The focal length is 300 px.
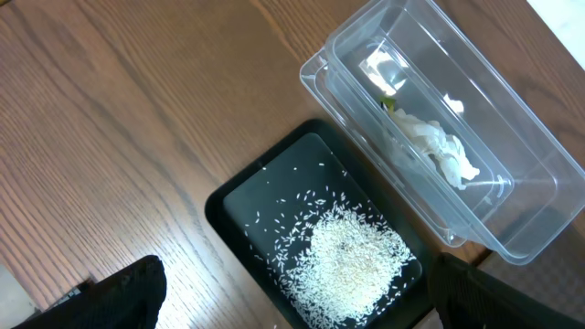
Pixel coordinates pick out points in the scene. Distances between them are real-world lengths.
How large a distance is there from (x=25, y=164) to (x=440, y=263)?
1.556ft

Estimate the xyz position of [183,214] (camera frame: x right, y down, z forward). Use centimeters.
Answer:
(-14.3, 6.3, 38.0)

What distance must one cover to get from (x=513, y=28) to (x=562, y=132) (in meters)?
0.18

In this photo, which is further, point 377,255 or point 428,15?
point 377,255

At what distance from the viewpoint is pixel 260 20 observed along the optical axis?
417 millimetres

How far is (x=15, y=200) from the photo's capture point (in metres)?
0.36

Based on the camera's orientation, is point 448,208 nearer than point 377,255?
Yes

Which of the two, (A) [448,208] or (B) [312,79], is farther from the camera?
(B) [312,79]

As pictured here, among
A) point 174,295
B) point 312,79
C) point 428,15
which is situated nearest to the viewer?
point 428,15

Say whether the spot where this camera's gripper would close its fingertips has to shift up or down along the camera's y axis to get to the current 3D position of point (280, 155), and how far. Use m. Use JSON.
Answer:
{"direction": "up", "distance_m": 0.046}

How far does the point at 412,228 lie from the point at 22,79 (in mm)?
549

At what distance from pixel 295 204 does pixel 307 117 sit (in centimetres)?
11.9

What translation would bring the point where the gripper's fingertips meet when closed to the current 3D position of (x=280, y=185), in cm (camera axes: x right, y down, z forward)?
(-1.9, -0.6, 29.8)

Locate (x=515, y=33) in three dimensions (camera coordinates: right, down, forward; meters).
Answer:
(0.344, -0.205, 0.457)

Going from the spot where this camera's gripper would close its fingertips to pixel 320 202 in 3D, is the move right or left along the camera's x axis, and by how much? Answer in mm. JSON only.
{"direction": "right", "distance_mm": 35}

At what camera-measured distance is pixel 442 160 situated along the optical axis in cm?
36.9

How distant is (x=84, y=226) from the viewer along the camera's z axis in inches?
14.47

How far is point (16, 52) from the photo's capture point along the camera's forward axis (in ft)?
1.25

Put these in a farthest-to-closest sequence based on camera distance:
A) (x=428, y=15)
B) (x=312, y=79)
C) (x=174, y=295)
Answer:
(x=312, y=79) → (x=174, y=295) → (x=428, y=15)

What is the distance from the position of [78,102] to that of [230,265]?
0.29 metres

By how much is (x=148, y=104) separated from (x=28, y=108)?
0.485 ft

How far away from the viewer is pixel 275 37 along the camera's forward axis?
416mm

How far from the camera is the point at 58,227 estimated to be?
0.36 m

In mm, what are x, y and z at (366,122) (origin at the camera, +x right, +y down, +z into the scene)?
(95, -56, 393)

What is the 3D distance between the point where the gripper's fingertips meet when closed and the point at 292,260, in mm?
303

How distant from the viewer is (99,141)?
37.9cm

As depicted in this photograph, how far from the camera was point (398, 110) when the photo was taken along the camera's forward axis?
0.42 meters
